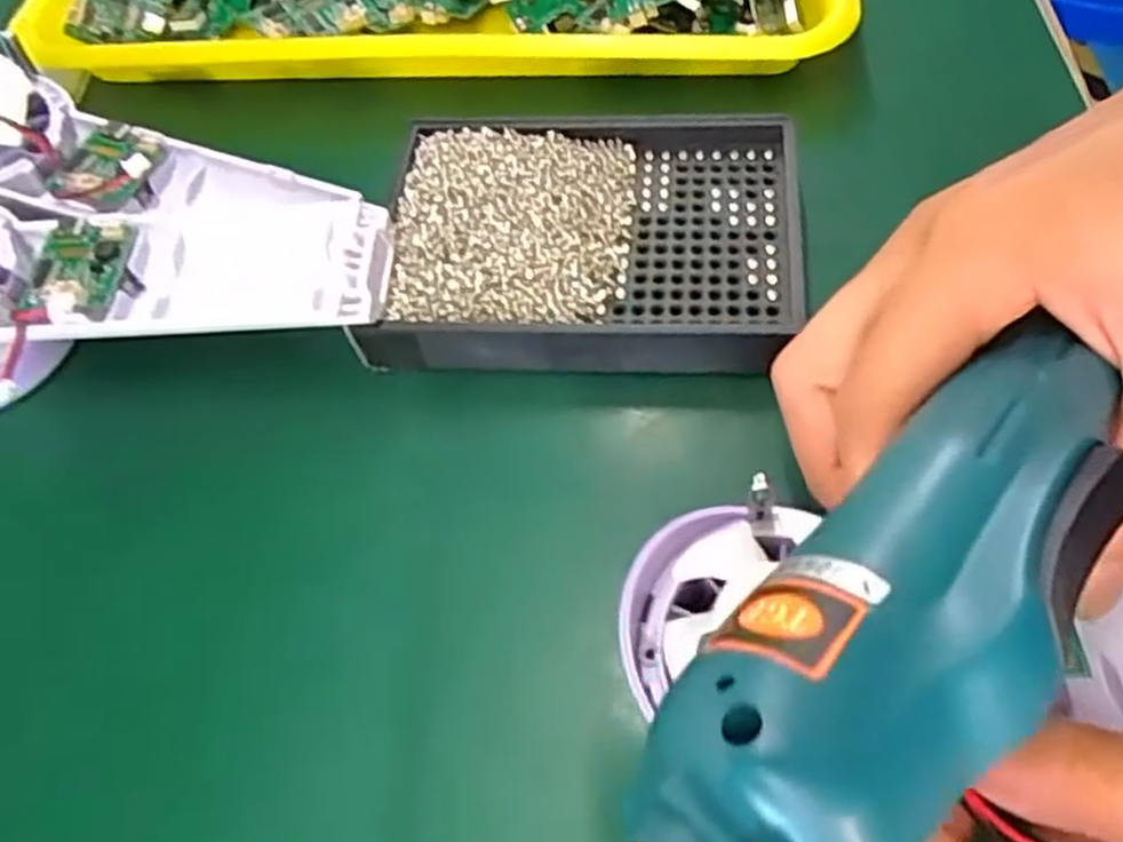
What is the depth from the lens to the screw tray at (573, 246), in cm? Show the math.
Edges: (393, 246), (803, 246)
Actual size across the line of sight ≈ 13.4 cm
Size in the image = 803 - 393 = 410 px
Focal length ≈ 890 px
Depth = focal length · actual size / size in the image = 890 · 13.4 / 410 = 29.1 cm
